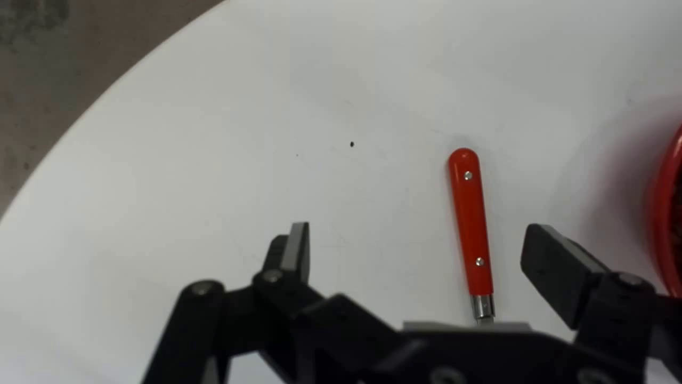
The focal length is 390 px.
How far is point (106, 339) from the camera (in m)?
0.258
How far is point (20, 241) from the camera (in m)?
0.262
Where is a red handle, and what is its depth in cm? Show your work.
Pixel: (471, 221)
Edges: (459, 238), (487, 234)
Apparent span = √((487 - 459)² + (238 - 234)²) = 28 px
Actual span ≈ 1.6 cm
Depth = focal length × actual span / apparent span = 390 × 1.6 / 28 = 22.3 cm
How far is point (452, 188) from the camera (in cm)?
23.8
